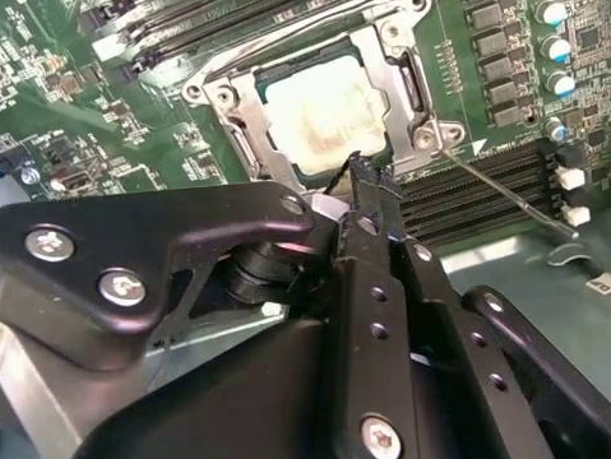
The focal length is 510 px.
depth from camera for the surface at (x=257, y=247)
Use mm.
106 mm
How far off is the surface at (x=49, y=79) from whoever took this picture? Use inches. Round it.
8 in
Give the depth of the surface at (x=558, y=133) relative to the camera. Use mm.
201 mm
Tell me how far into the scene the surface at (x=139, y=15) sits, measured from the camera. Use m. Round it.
0.19 m
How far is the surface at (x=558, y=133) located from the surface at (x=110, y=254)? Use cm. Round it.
19 cm
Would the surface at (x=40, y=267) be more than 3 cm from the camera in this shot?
yes
